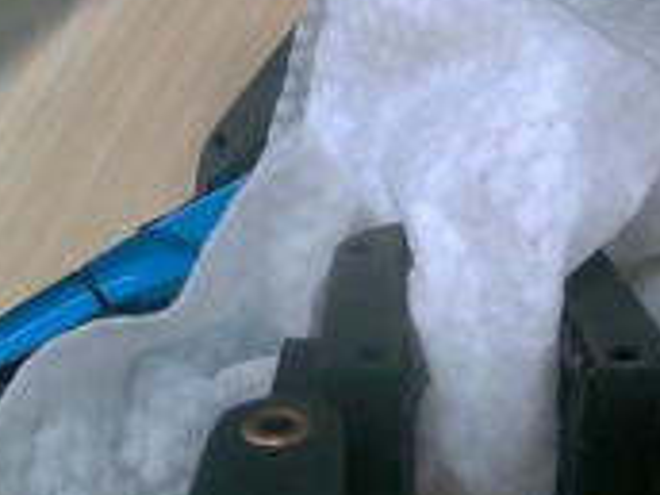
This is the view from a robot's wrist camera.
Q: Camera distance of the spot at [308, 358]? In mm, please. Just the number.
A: 80
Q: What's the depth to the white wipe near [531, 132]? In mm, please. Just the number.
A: 82
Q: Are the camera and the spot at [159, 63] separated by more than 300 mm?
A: No.
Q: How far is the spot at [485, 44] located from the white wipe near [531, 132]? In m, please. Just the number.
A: 0.013
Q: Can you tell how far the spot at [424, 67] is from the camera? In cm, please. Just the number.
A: 9.5
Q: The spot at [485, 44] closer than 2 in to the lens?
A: No.
